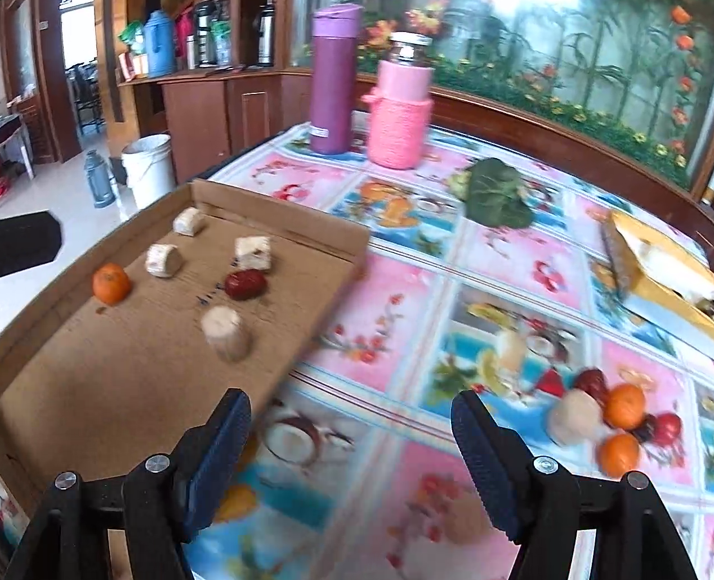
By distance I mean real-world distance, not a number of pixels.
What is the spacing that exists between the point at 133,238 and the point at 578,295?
433mm

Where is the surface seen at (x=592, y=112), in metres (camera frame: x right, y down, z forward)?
(0.886, -0.673, 0.948)

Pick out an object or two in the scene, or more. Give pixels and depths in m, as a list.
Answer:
- counter (383, 505): 0.158 m
- beige chunk (227, 331): 0.192 m

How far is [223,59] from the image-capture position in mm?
1286

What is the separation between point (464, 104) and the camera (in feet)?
3.506

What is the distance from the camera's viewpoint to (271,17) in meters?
1.136

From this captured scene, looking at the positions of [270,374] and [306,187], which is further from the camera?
[306,187]

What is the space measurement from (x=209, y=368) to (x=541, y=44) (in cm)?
140.0

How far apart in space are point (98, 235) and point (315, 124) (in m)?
1.739

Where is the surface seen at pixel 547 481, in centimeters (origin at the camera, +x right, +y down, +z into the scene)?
(4.5, 4.4, 6.2)

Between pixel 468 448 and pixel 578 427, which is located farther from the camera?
pixel 578 427

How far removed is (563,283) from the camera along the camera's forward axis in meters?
0.307

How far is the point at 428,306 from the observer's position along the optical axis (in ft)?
0.878

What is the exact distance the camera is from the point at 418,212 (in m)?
0.371

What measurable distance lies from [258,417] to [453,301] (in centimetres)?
17.4

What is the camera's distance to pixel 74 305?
0.222 m

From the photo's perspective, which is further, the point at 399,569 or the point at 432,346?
the point at 432,346

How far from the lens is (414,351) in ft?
0.773
